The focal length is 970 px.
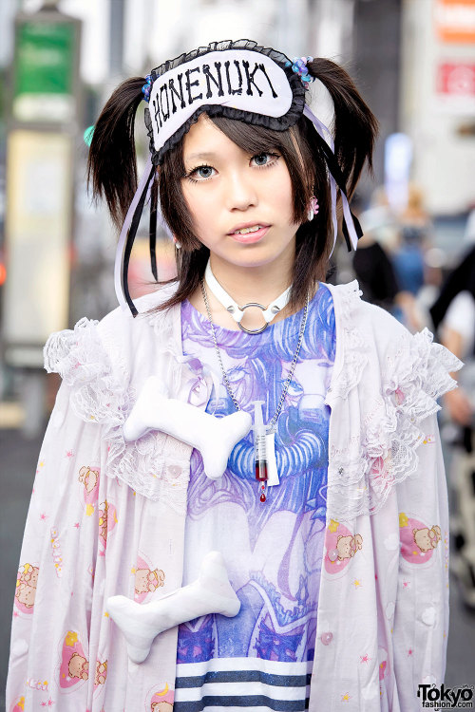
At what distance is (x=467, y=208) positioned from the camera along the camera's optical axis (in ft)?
53.9

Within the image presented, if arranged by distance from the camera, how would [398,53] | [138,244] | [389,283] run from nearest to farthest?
[389,283] < [138,244] < [398,53]

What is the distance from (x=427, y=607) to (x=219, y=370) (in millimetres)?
614

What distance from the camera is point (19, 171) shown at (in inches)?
276

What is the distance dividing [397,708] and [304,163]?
107 centimetres

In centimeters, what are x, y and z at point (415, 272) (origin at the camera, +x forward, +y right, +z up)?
(808, 149, 70)

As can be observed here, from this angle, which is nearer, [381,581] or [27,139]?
[381,581]

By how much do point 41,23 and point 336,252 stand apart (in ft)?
10.4

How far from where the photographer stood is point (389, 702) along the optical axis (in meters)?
1.88

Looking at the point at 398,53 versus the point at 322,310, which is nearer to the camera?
the point at 322,310

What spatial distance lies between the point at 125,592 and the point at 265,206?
773 mm

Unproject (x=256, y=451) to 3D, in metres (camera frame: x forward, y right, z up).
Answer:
(1.78, 0.03, -0.18)

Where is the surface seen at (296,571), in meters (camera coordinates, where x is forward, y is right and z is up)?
(1.80, 0.11, -0.40)

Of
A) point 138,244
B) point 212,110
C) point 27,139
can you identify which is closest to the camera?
point 212,110

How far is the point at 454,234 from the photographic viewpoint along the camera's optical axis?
15500 mm

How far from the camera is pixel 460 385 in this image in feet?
13.7

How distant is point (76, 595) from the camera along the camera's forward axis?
1860 millimetres

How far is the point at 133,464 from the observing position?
1.82 metres

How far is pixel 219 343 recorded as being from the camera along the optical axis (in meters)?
1.90

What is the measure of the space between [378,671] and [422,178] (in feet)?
78.2

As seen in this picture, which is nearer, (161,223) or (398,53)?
(161,223)

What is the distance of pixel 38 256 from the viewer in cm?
718

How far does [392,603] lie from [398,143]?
89.7 ft
